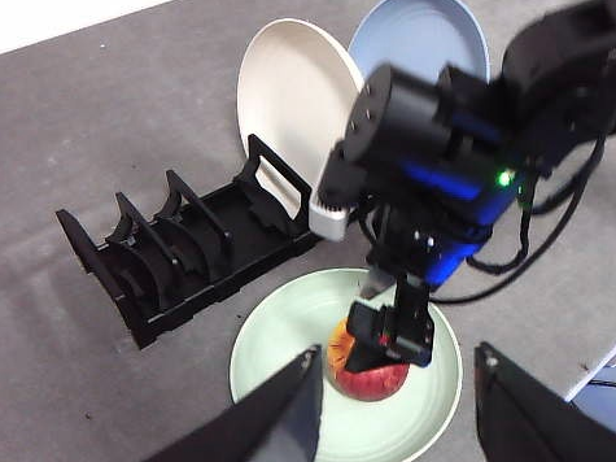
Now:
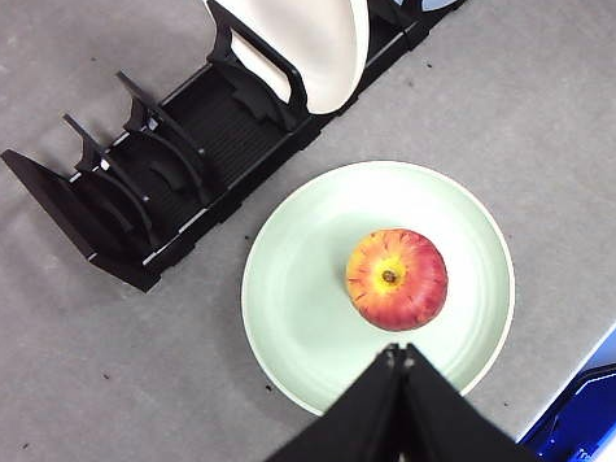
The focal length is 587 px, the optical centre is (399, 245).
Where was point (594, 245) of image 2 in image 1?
[525, 359]
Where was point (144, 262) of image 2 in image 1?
[149, 321]
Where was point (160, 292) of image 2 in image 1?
[153, 351]
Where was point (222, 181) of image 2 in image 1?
[231, 265]
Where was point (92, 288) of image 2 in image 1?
[92, 340]
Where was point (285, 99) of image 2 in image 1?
[292, 215]
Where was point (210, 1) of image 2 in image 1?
[251, 136]
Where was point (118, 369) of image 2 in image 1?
[100, 412]
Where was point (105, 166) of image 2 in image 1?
[131, 242]
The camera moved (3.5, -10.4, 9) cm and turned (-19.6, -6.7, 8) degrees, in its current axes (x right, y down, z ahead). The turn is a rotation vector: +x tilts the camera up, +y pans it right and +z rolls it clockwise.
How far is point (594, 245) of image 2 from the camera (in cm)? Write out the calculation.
In image 1: (525, 359)
Lens distortion: small
With the camera's turn undone = (525, 359) rotated by (19.6, 6.7, -8) degrees = (600, 133)
Shift in y = 133 - 245 = -112 px
Pixels from centre = 133 - 245 = -112 px
Depth = (focal length * move down - pixels from centre * move ahead) / shift = (587 * (-10.4) - (-112) * 9) / (-112) = (-6104.8 - (-1008)) / (-112) = -5096.8 / (-112) = 45.5 cm
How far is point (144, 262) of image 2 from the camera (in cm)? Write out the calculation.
In image 1: (149, 321)
Lens distortion: small
With the camera's turn undone = (149, 321) rotated by (19.6, 6.7, -8) degrees = (224, 148)
Shift in y = 148 - 262 = -114 px
Pixels from centre = 148 - 245 = -97 px
Depth = (focal length * move down - pixels from centre * move ahead) / shift = (587 * (-10.4) - (-97) * 9) / (-114) = (-6104.8 - (-873)) / (-114) = -5231.8 / (-114) = 45.9 cm
